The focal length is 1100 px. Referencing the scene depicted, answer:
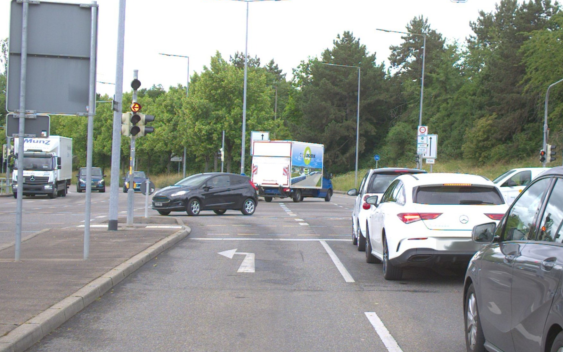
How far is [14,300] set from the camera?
1110cm

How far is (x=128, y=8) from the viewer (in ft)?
76.8

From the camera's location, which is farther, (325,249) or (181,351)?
(325,249)

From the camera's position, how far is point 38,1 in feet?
50.9

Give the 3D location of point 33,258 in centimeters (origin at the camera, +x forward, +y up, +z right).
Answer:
(1619, -121, -367)

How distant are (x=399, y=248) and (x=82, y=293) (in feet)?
14.4

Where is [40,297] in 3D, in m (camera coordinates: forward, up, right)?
(11.29, -1.24, -2.48)

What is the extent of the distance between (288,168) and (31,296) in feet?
154

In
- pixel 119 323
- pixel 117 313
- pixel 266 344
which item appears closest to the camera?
pixel 266 344

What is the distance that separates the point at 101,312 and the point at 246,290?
2576mm

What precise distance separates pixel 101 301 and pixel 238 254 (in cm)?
725

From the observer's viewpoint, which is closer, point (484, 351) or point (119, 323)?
point (484, 351)

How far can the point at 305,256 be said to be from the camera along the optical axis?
1883 centimetres

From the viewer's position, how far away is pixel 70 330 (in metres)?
9.89

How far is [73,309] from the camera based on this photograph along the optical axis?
1055 centimetres

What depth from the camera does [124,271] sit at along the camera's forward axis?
14327 mm

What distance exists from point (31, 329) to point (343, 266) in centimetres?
833

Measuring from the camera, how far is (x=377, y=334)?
10.1 meters

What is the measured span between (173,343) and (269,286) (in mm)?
4553

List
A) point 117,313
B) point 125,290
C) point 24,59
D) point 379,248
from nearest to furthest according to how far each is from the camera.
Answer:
point 117,313, point 125,290, point 24,59, point 379,248

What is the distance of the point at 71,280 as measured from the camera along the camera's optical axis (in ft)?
42.8

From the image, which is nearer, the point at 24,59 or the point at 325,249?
the point at 24,59

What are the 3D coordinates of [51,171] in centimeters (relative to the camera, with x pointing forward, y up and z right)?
(6090, 24, -1275)
